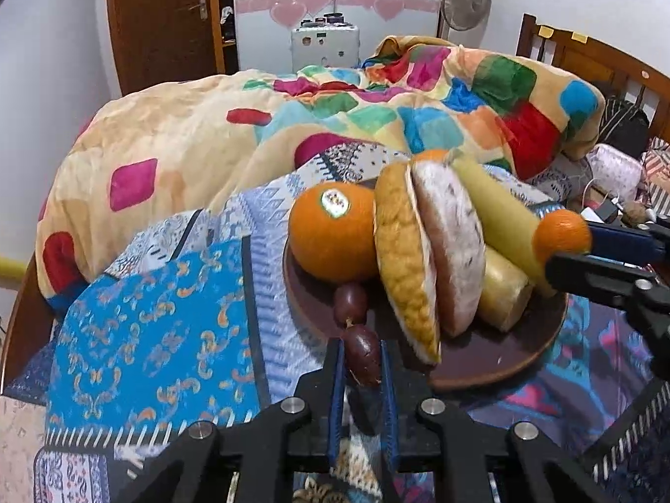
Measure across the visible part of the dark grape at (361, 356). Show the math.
Actual span ≈ 2.5 cm
Edge pixels: (359, 325), (364, 385)
Apparent span = √((364 - 359)² + (385 - 325)²) = 60 px
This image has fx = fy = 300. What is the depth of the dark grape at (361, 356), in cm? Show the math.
Depth = focal length · actual span / apparent span = 300 · 2.5 / 60 = 12.5 cm
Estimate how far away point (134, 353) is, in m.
0.155
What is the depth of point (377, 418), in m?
0.140
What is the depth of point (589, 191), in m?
0.683
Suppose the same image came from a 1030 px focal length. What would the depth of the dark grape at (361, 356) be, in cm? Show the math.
Depth = focal length · actual span / apparent span = 1030 · 2.5 / 60 = 42.9 cm
